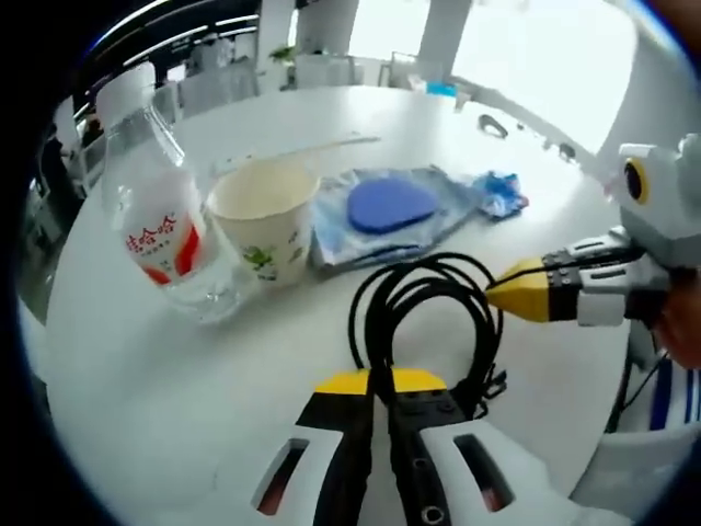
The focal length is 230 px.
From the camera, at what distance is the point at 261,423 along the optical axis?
11.7 cm

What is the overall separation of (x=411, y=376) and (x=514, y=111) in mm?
2463

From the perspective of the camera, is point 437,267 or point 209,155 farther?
point 209,155

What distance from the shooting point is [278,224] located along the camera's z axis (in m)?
0.122

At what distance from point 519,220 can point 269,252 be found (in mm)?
342

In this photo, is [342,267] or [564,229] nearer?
[342,267]

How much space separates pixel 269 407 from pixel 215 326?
0.255ft

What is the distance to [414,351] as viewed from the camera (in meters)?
0.166

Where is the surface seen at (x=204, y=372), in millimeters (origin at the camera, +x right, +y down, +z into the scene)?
(-125, 75, 127)

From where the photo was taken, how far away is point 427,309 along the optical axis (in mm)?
190

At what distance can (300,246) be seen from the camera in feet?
0.511

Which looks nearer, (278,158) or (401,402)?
(401,402)

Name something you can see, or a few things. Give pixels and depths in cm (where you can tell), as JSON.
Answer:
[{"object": "clear water bottle", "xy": [153, 225]}, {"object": "clear wipes packet", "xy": [338, 237]}, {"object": "paper cup", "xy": [263, 219], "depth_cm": 11.3}, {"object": "white round table", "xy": [142, 384]}, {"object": "small blue wrapper", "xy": [498, 195], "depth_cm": 30.7}, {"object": "coiled black cable", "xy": [422, 318]}]

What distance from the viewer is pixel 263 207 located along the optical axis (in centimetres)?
15.2

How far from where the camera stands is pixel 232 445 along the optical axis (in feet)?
0.333

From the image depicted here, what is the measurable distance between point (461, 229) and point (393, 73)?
1.668 m

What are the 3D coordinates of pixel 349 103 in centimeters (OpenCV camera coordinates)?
(-6.7, -48.3, 54.6)

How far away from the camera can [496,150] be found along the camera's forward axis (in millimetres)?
502
